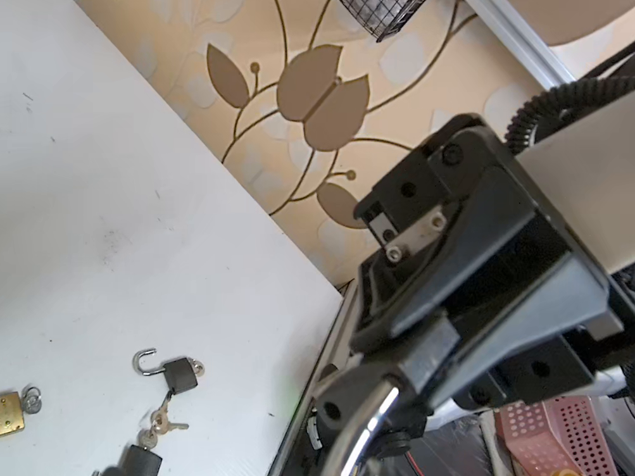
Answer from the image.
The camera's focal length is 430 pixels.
[request] How far is the spot at pixel x=599, y=206 located from the chrome shackle seen at x=354, y=456? No need to be exact. Say it as you would aloud.
[reply] Five inches.
[request] Distance between the spot at pixel x=497, y=369 and the spot at pixel x=242, y=161 please
No need to be exact. Say it as you would aloud.
[reply] Twenty-six inches.
[request] Can you tell how far the chrome shackle seen at x=354, y=456 is from the camera? No need to be exact. Say it as you would aloud.
[reply] Four inches.
